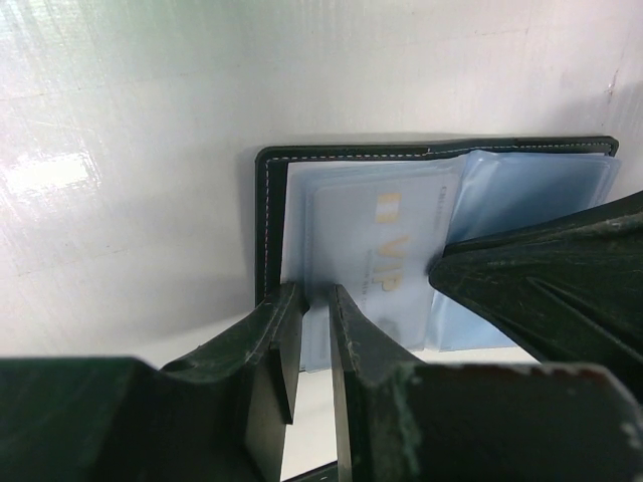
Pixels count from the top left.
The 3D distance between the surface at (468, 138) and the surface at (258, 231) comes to 90 mm.
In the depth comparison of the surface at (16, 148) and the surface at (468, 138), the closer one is the surface at (16, 148).
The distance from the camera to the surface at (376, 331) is 94 mm.
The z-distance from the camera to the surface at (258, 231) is 144 mm.
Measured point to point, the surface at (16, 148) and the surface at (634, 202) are 201 mm apart.
